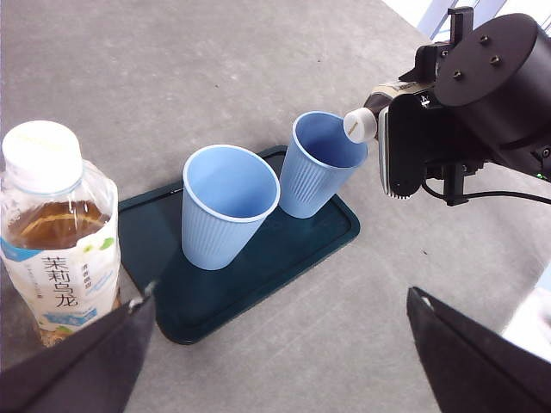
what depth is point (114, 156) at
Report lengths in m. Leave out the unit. 0.441
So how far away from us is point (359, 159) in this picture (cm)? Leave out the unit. 40.6
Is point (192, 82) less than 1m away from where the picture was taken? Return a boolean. True
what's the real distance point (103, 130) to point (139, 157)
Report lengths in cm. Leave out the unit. 5.5
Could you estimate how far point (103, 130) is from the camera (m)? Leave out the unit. 0.457
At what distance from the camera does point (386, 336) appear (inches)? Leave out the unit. 16.5
